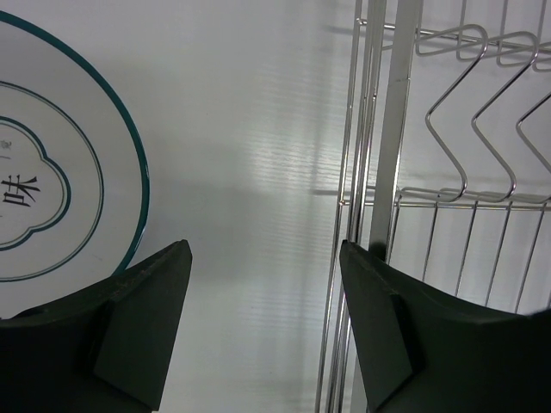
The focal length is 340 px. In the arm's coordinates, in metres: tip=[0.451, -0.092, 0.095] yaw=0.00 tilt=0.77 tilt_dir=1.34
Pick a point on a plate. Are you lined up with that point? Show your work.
Plate: at (75, 181)
Spot straight below the gripper: (241, 218)
Gap right in the image ≈ -0.101 m
Gap up in the image ≈ 0.028 m
Image right, in the arm's axes = (cos(yaw), sin(yaw)) = (cos(0.00), sin(0.00)) = (1.000, 0.000)
Image up, in the arm's axes = (-sin(yaw), cos(yaw)) = (0.000, 1.000)
Move = gap right × image right + gap up × image up = -0.101 × (1.000, 0.000) + 0.028 × (0.000, 1.000) = (-0.101, 0.028) m
New position = tip + move = (0.451, -0.092) + (-0.101, 0.028) = (0.350, -0.064) m
Length of the move = √((-0.101)² + 0.028²) = 0.105 m
Lined up (within 0.02 m)? 0.105 ≥ 0.02, so no
